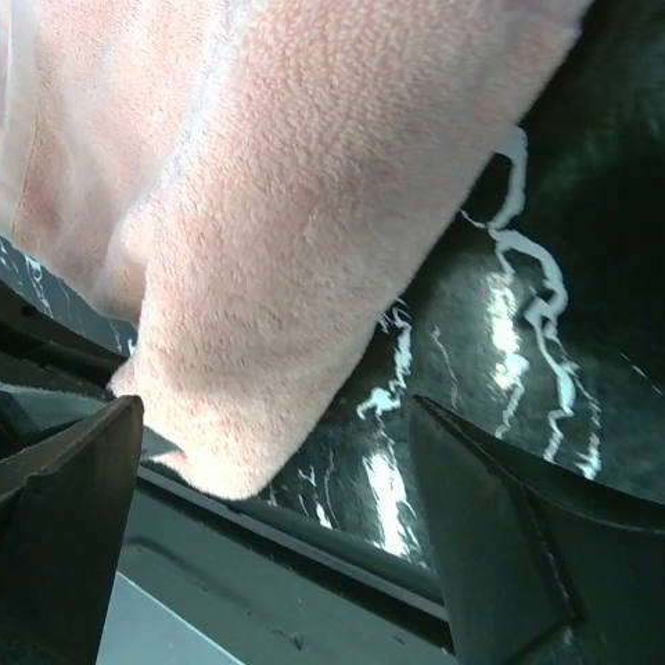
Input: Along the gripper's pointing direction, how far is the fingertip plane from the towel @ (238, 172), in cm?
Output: 4.5cm.
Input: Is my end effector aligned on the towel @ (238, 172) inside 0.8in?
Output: No.
